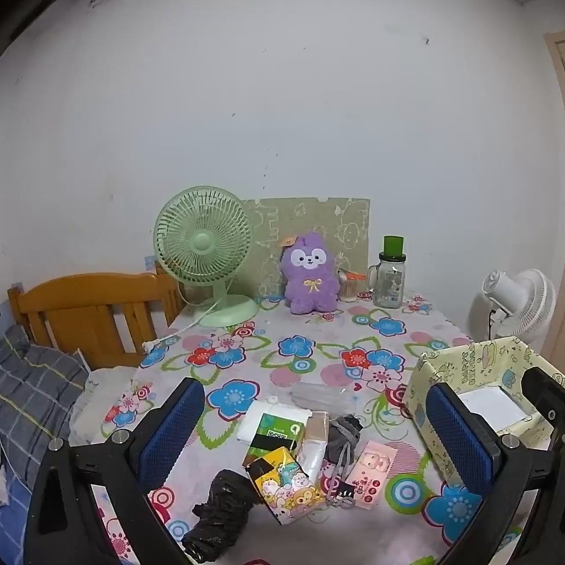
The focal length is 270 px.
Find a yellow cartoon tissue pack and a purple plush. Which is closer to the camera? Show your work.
Yellow cartoon tissue pack: at (287, 491), depth ≈ 20.8 cm
Purple plush: at (307, 265), depth ≈ 66.9 cm
Depths: 20.8 < 66.9
Answer: yellow cartoon tissue pack
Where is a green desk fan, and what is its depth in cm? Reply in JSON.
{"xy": [203, 230], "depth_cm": 48.6}
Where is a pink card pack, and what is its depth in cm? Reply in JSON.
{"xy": [370, 473], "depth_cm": 25.2}
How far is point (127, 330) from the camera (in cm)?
75.6
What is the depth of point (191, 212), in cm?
47.3
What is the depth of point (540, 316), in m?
0.611
